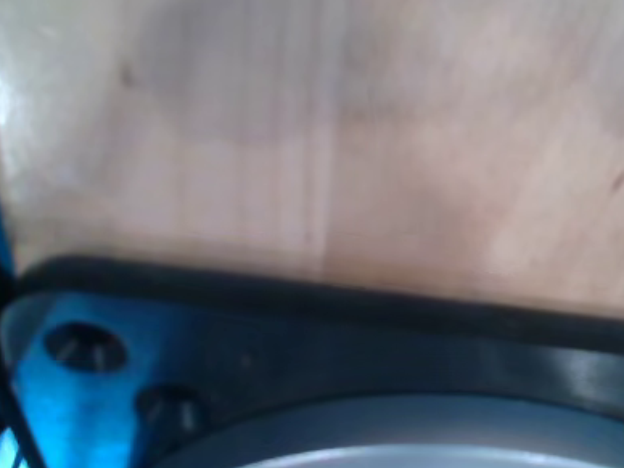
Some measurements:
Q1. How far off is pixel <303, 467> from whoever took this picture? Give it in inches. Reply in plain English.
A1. The camera sees pixel <303, 467> at a depth of 5.5 in.

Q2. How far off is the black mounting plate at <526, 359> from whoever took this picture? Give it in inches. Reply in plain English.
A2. The camera sees the black mounting plate at <526, 359> at a depth of 5.2 in.

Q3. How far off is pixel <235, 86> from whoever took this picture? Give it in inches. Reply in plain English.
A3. The camera sees pixel <235, 86> at a depth of 4.4 in.

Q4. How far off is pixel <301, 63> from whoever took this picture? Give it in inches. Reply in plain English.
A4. The camera sees pixel <301, 63> at a depth of 4.3 in.

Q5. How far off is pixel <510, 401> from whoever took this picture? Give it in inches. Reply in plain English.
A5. The camera sees pixel <510, 401> at a depth of 5.3 in.

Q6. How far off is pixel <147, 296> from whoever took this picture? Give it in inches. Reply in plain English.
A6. The camera sees pixel <147, 296> at a depth of 5.2 in.

